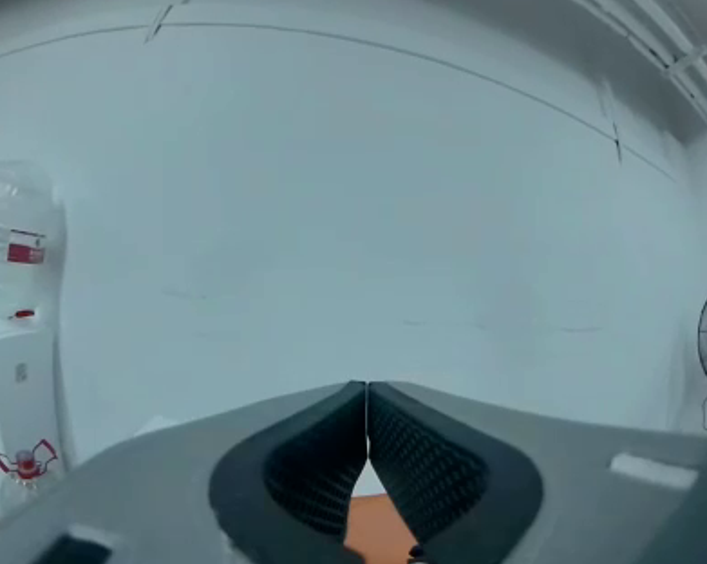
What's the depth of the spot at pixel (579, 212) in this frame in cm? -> Its depth is about 107.6 cm.
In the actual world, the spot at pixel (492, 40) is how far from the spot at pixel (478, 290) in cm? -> Straight line: 134.7 cm.
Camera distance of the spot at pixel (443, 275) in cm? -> The camera is 94.9 cm from the spot at pixel (443, 275).
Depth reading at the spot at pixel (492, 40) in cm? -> 102.3 cm.
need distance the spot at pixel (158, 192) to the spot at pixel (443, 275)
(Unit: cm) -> The distance is about 104.8 cm.
